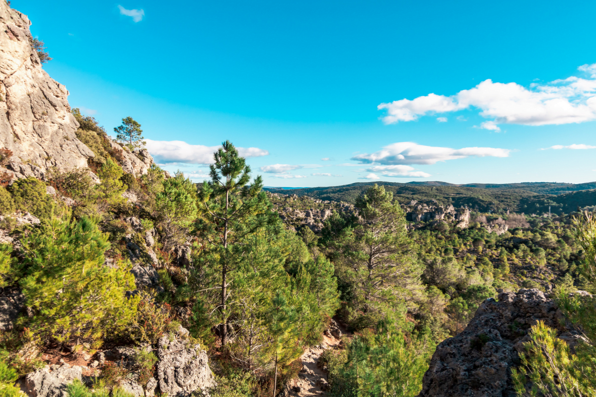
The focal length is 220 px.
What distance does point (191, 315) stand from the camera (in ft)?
35.8

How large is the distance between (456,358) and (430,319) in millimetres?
15890

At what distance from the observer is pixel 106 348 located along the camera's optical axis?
7855 millimetres

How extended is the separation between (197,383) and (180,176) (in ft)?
58.6

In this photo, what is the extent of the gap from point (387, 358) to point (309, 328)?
580 centimetres

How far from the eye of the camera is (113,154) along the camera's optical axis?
87.0 feet

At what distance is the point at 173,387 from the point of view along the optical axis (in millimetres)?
7699

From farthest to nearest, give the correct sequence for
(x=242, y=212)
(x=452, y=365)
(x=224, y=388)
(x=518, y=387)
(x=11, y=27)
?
(x=11, y=27), (x=242, y=212), (x=224, y=388), (x=452, y=365), (x=518, y=387)

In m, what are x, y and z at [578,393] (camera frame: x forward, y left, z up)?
(4.07, -5.10, -3.54)

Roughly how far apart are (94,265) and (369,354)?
33.7 feet

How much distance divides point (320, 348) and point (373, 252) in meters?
7.54

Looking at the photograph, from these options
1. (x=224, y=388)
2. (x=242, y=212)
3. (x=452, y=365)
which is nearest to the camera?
(x=452, y=365)

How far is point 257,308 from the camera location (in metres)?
10.1

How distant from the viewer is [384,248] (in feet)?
54.6

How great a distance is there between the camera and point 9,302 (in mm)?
6668

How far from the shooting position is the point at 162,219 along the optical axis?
16797 millimetres

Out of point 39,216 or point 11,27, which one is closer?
point 39,216

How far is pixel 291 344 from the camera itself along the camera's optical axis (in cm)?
927

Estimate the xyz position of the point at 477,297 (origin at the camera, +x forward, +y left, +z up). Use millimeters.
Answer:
(25969, -20706, -11401)

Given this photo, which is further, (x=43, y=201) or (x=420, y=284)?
(x=420, y=284)

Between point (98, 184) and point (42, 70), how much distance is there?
17676 millimetres

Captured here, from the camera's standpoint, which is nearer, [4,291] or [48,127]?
[4,291]

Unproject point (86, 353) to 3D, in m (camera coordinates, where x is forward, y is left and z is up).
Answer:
(7.36, 6.92, -5.07)
